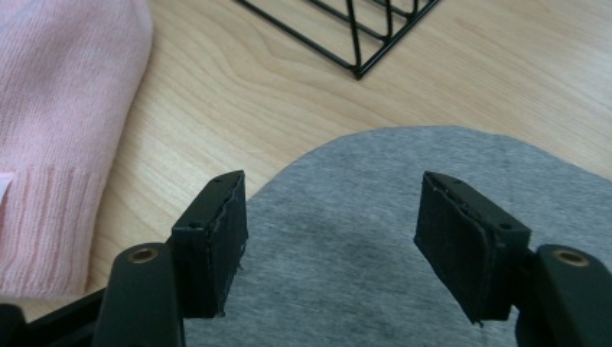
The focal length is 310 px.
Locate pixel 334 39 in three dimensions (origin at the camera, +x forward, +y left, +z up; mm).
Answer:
(188, -18, 81)

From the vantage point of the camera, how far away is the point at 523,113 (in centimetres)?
17.4

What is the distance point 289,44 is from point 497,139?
124mm

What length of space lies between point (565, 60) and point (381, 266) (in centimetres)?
18.8

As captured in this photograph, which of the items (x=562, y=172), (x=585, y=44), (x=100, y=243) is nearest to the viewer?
(x=100, y=243)

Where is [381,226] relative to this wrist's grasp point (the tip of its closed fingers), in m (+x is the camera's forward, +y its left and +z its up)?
(0.020, -0.023, -0.014)

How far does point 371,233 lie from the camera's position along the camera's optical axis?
0.131 meters

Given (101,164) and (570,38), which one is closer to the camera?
(101,164)

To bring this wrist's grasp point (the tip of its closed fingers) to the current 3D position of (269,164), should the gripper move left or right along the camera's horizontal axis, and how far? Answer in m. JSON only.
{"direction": "left", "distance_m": 0.026}

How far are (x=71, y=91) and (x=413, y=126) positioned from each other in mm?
171

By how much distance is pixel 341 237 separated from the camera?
0.129 m

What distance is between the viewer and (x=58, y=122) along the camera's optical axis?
146 millimetres

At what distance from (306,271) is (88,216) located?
92 mm

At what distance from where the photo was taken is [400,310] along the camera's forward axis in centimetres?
11.9

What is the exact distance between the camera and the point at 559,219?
0.461 ft

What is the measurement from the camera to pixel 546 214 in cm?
14.1

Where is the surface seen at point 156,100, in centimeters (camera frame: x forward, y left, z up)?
(15.8, 7.5, 3.7)

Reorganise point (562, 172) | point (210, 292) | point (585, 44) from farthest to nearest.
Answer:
point (585, 44), point (562, 172), point (210, 292)

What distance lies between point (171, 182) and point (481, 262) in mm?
121

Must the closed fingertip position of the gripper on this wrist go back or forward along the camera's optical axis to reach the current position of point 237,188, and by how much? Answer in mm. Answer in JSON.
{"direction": "back", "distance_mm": 21}

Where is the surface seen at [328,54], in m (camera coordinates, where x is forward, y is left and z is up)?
(0.179, -0.014, 0.069)

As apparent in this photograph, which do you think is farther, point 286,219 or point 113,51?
point 113,51

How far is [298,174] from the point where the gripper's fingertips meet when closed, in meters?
0.029

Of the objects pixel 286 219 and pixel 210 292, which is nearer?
pixel 210 292

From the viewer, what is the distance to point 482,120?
0.169 meters

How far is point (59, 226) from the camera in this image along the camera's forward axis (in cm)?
12.4

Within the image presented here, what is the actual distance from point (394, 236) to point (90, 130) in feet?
0.480
